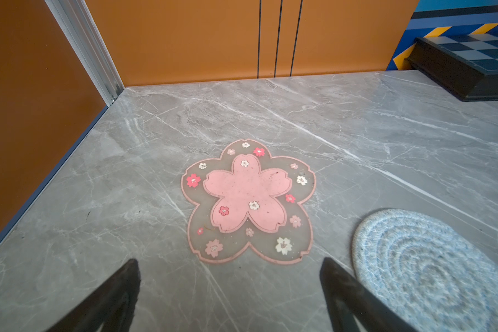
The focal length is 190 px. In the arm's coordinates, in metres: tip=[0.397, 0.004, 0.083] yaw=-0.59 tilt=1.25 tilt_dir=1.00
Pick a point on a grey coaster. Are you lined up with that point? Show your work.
Grey coaster: at (418, 265)
Spot straight below the gripper: (236, 299)
Offset right in the picture ≈ 0.147 m
Offset up in the picture ≈ 0.018 m
Picture right, in the arm's axes = (cos(yaw), sin(yaw)) = (cos(-0.59), sin(-0.59)) = (0.831, -0.556)
Picture up, in the arm's axes = (-sin(yaw), cos(yaw)) = (0.556, 0.831)
Move = offset right * picture right + offset up * picture up = 0.147 * (0.831, -0.556) + 0.018 * (0.556, 0.831) = (0.132, -0.067) m
Goal = tip + move = (0.397, 0.004) + (0.132, -0.067) = (0.529, -0.063) m
Distance to move = sqrt(0.132^2 + (-0.067)^2) = 0.148 m
Lined up (within 0.02 m)? 0.148 >= 0.02, so no
